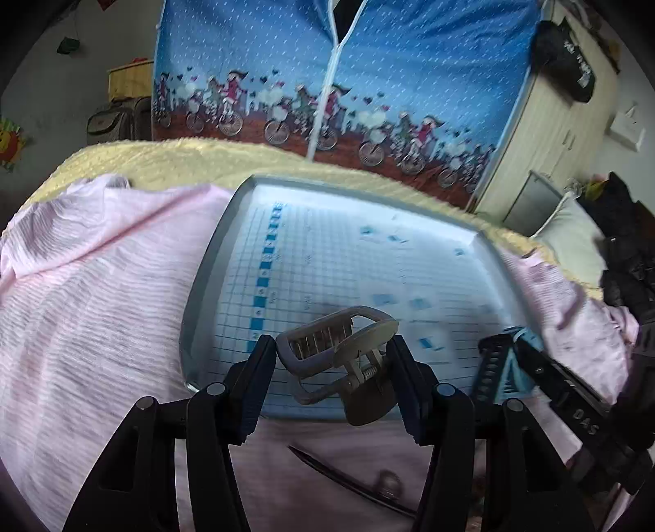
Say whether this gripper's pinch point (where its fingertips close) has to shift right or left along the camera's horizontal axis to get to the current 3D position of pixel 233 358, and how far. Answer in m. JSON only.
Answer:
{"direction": "left", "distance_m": 0.067}

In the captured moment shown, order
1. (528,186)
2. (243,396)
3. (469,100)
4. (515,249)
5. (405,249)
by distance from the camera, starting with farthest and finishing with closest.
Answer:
(528,186) → (469,100) → (515,249) → (405,249) → (243,396)

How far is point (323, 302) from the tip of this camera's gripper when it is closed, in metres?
0.08

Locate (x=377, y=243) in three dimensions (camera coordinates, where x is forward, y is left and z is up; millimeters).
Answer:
(287, -56, 38)

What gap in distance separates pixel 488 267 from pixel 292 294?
0.29 metres

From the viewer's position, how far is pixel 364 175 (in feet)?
1.39

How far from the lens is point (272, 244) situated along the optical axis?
0.792 ft

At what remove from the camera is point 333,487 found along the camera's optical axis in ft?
0.38

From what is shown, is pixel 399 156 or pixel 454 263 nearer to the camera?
pixel 454 263

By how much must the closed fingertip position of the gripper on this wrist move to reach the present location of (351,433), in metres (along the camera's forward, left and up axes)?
(0.013, -0.015, -0.070)

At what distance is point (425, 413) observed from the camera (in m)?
0.07

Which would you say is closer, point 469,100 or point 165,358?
point 165,358

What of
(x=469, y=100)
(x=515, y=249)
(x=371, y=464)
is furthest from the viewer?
(x=469, y=100)

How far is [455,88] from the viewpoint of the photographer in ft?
2.09

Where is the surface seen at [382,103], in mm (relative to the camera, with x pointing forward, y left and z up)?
(719, -189, 608)

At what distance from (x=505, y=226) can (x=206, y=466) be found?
146.4cm

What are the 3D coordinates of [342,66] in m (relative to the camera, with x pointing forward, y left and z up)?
(0.633, -0.046, 0.710)

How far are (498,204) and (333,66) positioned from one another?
1.01 meters

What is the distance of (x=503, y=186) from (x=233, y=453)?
1379mm

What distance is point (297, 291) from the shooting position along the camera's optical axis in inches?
8.34

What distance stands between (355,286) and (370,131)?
0.79 metres

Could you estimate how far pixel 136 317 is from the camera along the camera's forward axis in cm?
14.1

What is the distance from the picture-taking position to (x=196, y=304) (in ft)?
0.51

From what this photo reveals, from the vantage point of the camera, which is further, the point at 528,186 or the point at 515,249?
the point at 528,186

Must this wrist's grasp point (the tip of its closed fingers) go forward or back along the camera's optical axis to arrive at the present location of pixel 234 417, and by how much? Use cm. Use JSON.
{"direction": "back", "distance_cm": 6.4}

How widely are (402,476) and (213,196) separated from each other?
1.015ft

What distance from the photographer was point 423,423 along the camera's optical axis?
6.3 centimetres
